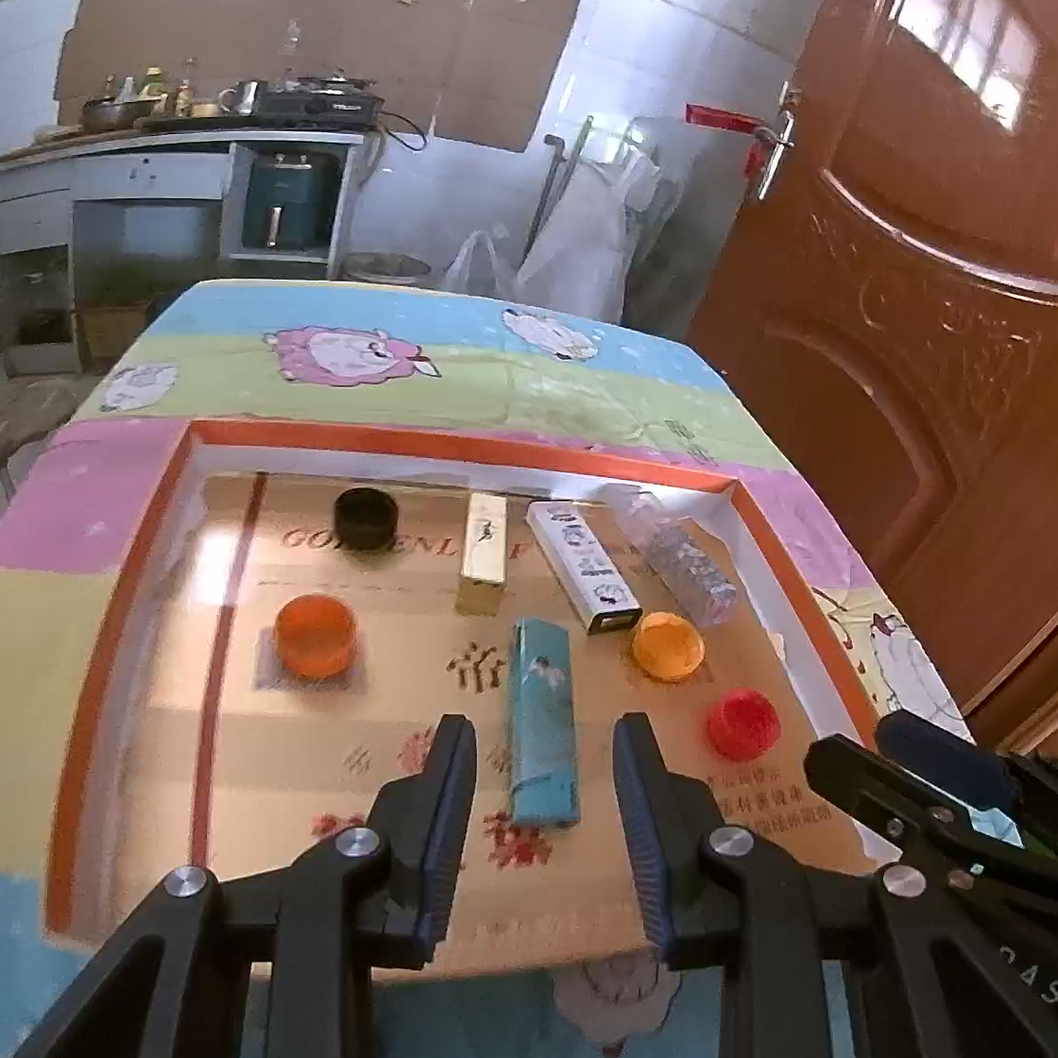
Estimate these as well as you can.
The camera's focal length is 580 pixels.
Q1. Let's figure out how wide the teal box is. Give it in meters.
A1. About 0.024m

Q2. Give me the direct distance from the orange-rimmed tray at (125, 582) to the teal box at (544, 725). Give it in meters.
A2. About 0.159m

